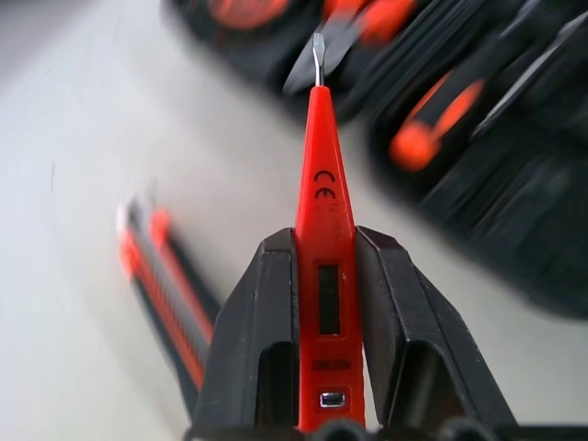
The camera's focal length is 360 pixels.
Question: Need to know if the spot at (x=437, y=134) is further from the camera than the spot at (x=334, y=323). Return a boolean.
Answer: true

Question: For the log: distance between the spot at (x=349, y=245) and the spot at (x=419, y=167)?
Answer: 9.9 centimetres

Question: Which one is farther, camera-wise: the spot at (x=349, y=245) or the spot at (x=459, y=28)?
Answer: the spot at (x=459, y=28)

Question: camera to the spot at (x=211, y=349) longer than camera to the spot at (x=419, y=167)? Return a boolean.
Answer: false

Question: What's the distance to the spot at (x=508, y=49) from the camera position?
Answer: 18.0 centimetres

